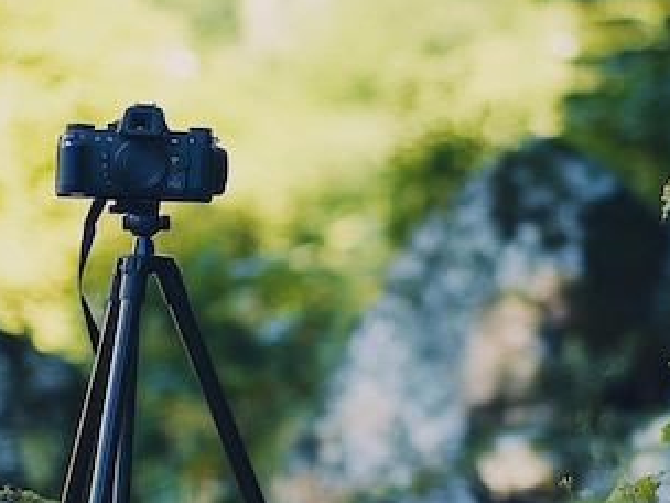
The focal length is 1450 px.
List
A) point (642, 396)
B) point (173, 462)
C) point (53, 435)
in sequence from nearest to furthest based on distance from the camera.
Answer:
point (53, 435), point (642, 396), point (173, 462)

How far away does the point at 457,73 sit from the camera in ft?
35.3

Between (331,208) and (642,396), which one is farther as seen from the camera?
(331,208)

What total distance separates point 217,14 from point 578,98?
12.5 m

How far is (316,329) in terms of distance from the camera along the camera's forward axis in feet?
34.9

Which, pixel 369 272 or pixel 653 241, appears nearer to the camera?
pixel 653 241

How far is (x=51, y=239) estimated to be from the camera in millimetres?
8935

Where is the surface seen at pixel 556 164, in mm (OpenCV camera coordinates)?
(1141, -449, 7459)

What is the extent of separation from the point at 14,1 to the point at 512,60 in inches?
301

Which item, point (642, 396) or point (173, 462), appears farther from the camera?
point (173, 462)

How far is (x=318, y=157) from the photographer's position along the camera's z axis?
49.4 feet

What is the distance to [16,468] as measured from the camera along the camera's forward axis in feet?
17.7

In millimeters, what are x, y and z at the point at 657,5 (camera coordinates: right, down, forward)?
(2655, -2022, 11893)

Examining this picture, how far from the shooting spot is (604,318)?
7.11m

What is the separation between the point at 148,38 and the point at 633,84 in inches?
160

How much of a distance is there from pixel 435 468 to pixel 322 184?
7.99m

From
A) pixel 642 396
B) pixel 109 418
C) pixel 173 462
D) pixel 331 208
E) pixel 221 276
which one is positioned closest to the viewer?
pixel 109 418

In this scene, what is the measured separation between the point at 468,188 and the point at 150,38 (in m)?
3.94

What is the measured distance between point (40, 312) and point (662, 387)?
3.95 metres

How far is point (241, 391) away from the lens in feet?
32.2

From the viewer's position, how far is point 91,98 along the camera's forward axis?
375 inches

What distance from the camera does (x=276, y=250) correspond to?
12.0 metres

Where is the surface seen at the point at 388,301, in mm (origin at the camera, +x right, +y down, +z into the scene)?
(286, 262, 7675)
